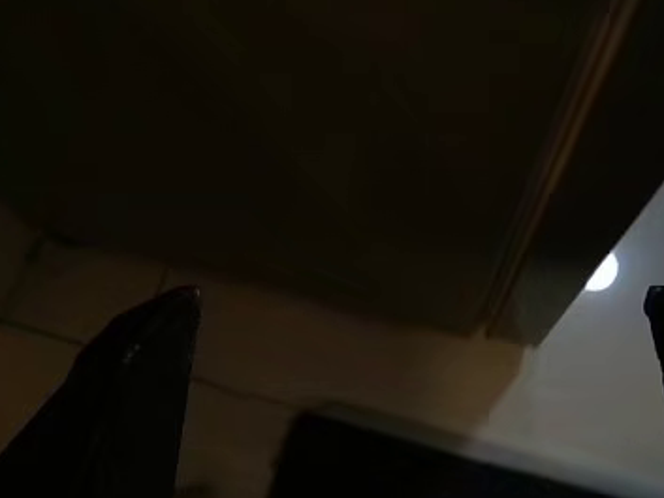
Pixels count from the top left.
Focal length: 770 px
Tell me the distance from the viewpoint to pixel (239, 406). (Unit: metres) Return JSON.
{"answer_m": 0.802}
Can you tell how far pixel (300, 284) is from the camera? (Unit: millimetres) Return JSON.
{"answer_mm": 785}
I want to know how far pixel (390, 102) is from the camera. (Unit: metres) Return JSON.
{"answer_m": 0.371}
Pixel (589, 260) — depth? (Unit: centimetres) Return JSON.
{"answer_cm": 48.8}
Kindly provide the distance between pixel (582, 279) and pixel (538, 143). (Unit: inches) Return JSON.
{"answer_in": 7.7}
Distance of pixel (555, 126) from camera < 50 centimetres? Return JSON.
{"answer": true}
